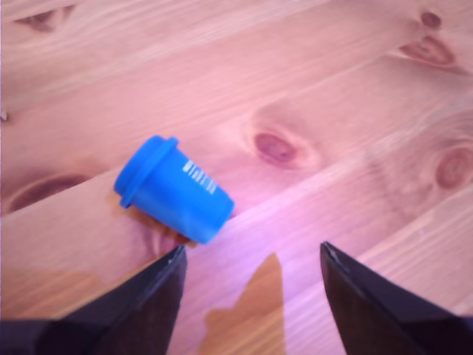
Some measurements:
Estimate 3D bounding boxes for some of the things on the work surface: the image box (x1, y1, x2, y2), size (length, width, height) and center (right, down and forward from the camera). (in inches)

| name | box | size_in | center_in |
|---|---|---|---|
| blue cup | [114, 136, 234, 243] | [1.7, 1.1, 1.5] | [-1.0, 0.4, 5.5] |

